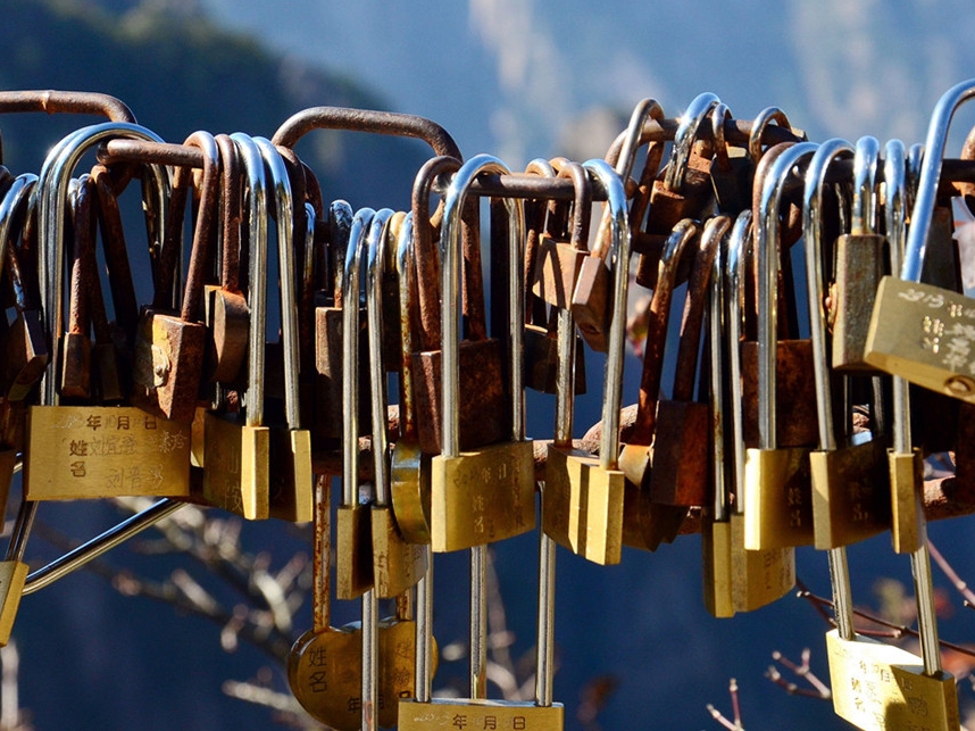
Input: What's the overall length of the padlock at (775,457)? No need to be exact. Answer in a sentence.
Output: The real-world length of the padlock at (775,457) comes to approximately 117 millimetres.
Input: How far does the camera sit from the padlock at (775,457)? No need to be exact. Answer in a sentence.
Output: Along the camera's viewing axis, the padlock at (775,457) is 687 millimetres out.
